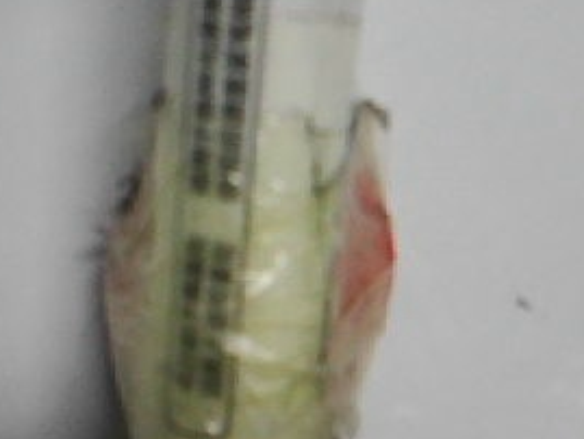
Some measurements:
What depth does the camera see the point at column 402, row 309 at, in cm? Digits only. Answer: 11.7
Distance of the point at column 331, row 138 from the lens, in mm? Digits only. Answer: 79
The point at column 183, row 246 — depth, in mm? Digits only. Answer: 79
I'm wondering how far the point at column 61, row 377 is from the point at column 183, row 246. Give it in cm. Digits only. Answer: 3.2
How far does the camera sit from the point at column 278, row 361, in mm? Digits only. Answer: 80
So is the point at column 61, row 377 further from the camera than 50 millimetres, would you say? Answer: Yes.
